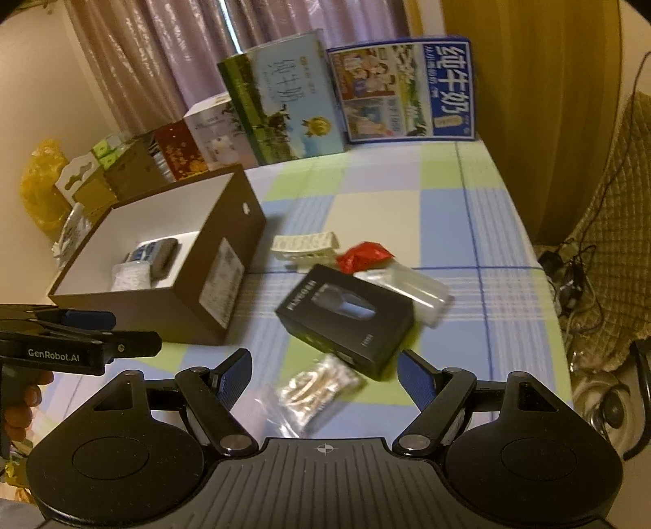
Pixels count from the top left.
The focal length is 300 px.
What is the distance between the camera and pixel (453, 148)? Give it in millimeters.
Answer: 529 millimeters from the camera.
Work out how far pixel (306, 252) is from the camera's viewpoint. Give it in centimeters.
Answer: Its depth is about 38.4 centimeters.
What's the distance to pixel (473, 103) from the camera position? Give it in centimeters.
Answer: 47.1 centimeters.
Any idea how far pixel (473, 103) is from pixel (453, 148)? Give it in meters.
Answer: roughly 0.108 meters
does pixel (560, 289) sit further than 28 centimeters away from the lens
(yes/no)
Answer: Yes
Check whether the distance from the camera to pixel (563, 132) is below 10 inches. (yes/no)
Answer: No
